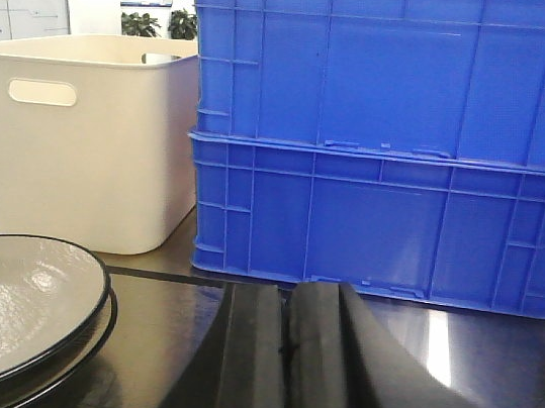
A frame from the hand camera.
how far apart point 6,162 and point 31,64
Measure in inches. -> The estimated distance from point 31,64 to point 6,162 is 5.0 inches.
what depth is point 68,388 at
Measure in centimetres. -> Point 68,388 appears at a camera distance of 42.2 centimetres.
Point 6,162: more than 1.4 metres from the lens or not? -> no
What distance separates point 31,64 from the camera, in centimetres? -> The depth of point 31,64 is 53.2 centimetres.
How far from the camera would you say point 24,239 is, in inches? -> Point 24,239 has a depth from the camera of 19.3 inches.
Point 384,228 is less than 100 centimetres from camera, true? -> yes
